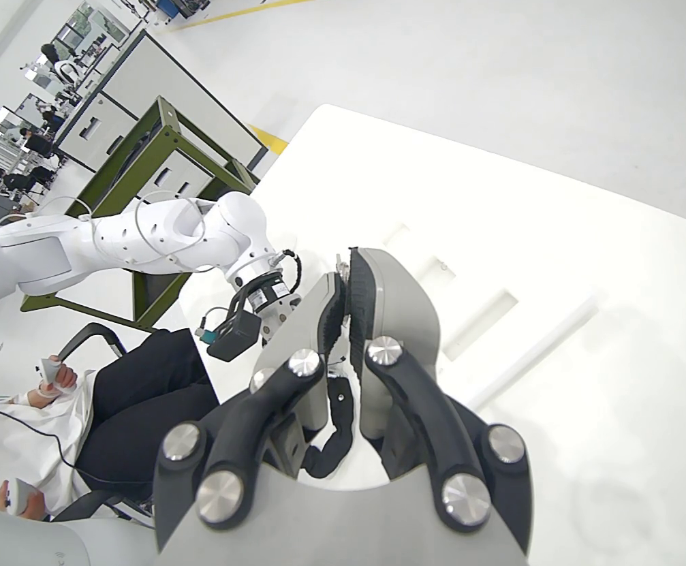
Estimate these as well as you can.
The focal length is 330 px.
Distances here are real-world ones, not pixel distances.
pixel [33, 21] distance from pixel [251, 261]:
23 ft
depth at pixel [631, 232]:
1 ft
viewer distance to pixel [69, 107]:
15 ft
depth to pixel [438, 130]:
4 ft
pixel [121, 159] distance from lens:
4 ft
